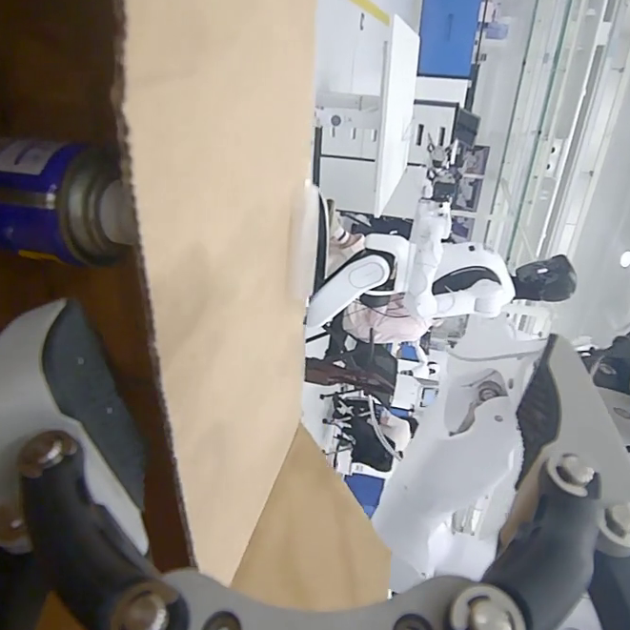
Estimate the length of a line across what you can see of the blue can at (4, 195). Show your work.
Actual size ≈ 3.8 cm
Edge pixels: (0, 247), (10, 139)
Size in the image = √((10 - 0)² + (247 - 139)²) = 108 px
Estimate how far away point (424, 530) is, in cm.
47.5
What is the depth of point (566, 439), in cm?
9.2
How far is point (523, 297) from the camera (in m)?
1.980
